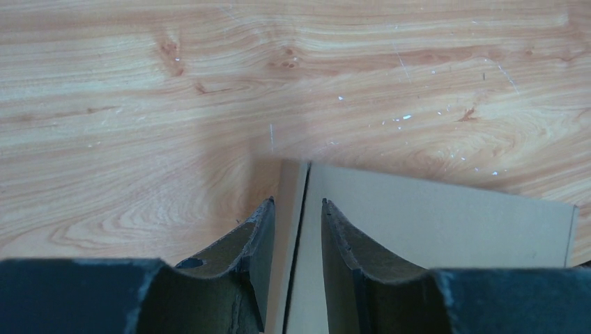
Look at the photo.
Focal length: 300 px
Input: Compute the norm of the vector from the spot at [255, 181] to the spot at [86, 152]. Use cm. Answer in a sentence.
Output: The distance of the spot at [255, 181] from the spot at [86, 152] is about 12.1cm.
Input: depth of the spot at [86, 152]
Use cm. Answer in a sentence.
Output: Seen from the camera, the spot at [86, 152] lies at a depth of 20.8cm.
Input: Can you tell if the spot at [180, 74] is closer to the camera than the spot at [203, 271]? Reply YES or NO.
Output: NO
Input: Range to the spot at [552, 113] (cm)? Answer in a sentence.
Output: The image puts the spot at [552, 113] at a depth of 34.2cm.
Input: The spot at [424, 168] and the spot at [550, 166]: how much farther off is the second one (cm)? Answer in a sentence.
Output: The range offset of the spot at [550, 166] beyond the spot at [424, 168] is 5.3cm.
